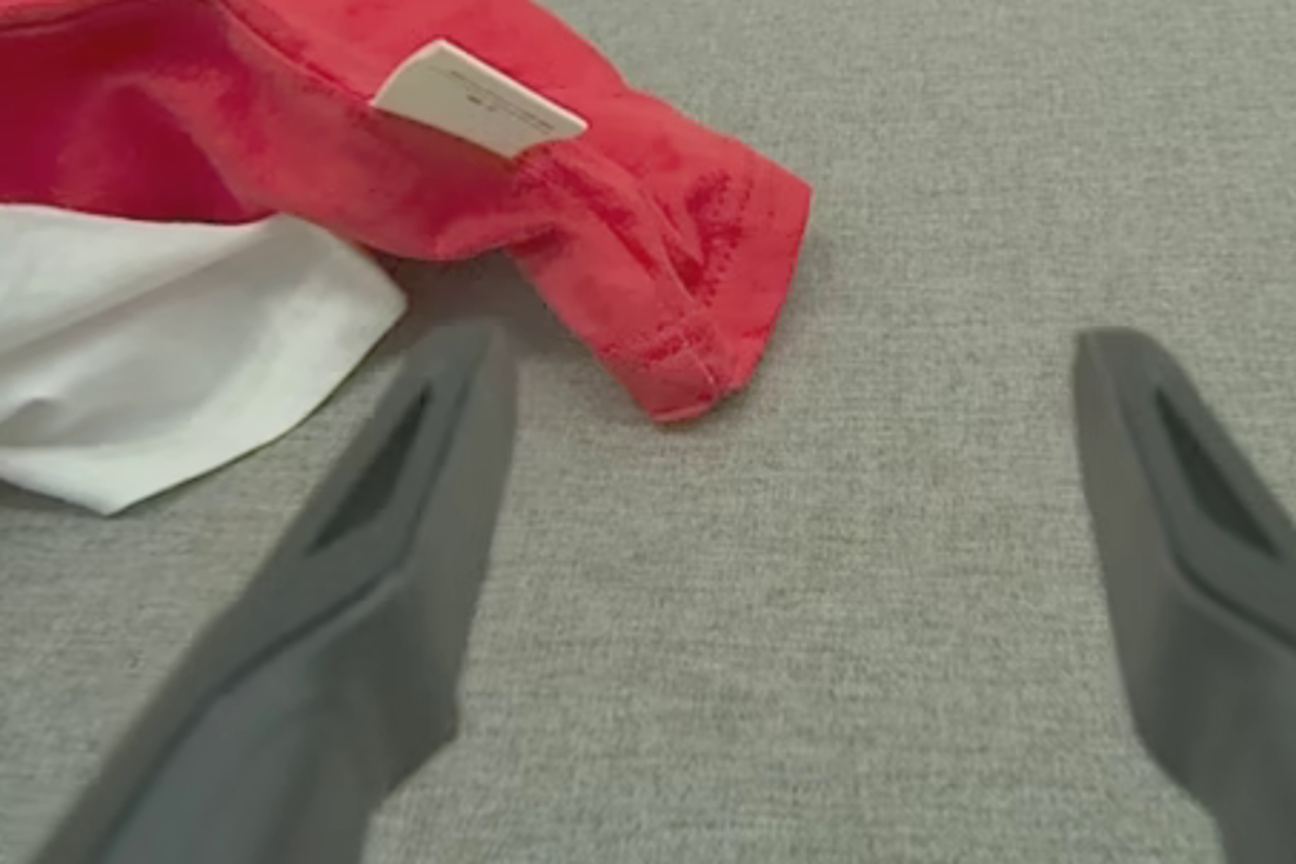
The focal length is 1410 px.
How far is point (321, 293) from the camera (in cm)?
26.0
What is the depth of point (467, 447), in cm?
9.6
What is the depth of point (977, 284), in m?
0.270
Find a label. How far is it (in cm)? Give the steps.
Pixel: (456, 90)
Opposite edges: (397, 68), (570, 137)
Apparent size = sqrt((570 - 397)**2 + (137 - 68)**2) = 186 px
Actual size ~ 3.0 cm
Distance = focal length * actual size / apparent size = 1410 * 3.0 / 186 = 22.7 cm
